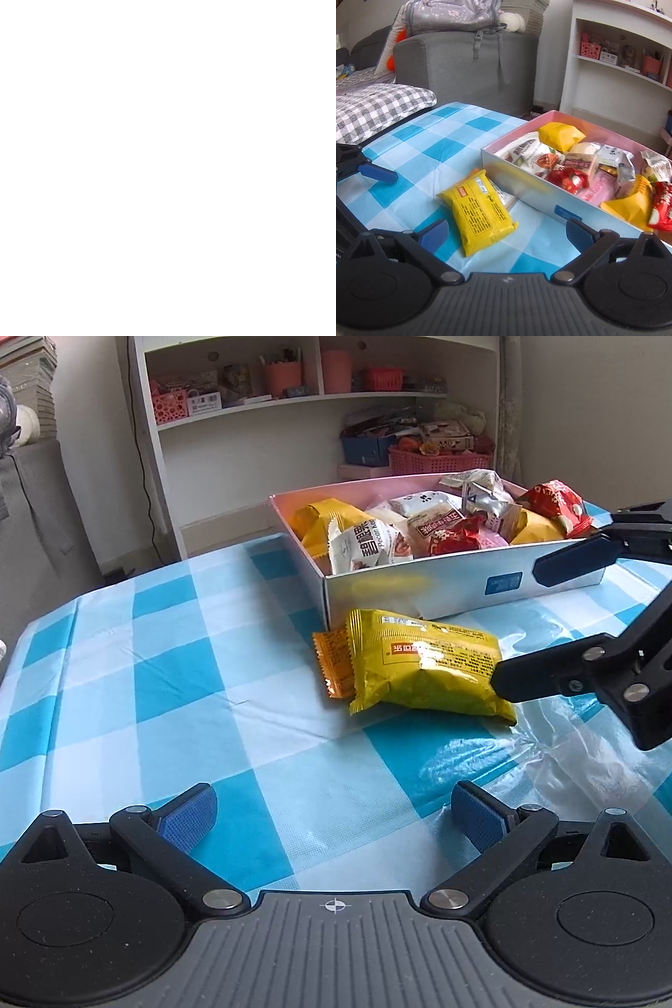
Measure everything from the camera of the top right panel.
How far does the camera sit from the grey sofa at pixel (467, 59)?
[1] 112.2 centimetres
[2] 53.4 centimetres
[2] 53.4 centimetres
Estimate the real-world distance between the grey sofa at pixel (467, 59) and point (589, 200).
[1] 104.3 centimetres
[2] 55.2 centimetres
[2] 55.2 centimetres
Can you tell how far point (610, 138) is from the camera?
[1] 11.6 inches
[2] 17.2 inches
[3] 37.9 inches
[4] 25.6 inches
[1] 11.6 inches
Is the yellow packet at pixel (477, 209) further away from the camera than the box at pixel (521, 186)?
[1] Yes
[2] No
[2] No
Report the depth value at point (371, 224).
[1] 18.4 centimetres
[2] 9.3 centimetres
[1] 18.4 centimetres
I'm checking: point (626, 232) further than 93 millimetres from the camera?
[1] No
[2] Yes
[2] Yes
